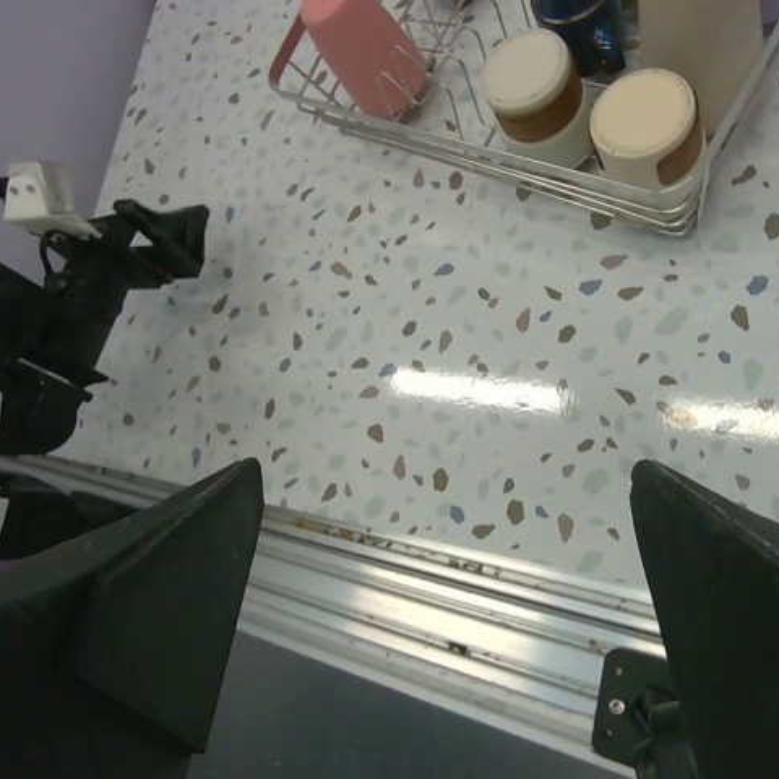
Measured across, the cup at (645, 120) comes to 63 mm.
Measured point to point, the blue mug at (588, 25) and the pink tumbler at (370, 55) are 188 mm apart.
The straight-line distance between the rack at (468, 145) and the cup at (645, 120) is 175 mm.
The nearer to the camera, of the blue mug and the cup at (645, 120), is the cup.
